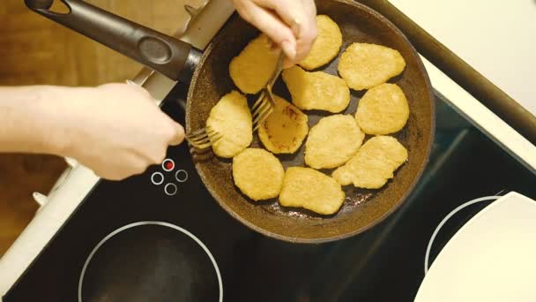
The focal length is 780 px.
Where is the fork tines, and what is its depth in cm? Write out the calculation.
Pixel: (203, 138)
Edges: (186, 139), (222, 135)
Size in pixels = √((222 - 186)² + (139 - 135)²) = 36 px
Physical size ≈ 3.6 cm
Depth = focal length · physical size / size in pixels = 780 · 3.6 / 36 = 78.0 cm
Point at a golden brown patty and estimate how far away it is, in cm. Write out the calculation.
Pixel: (373, 163)
Edges: (339, 183), (403, 146)
Size in pixels = √((403 - 339)² + (183 - 146)²) = 74 px
Physical size ≈ 7.5 cm
Depth = focal length · physical size / size in pixels = 780 · 7.5 / 74 = 79.1 cm
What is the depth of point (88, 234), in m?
0.75
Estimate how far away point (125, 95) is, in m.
0.64
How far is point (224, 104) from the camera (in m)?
0.78
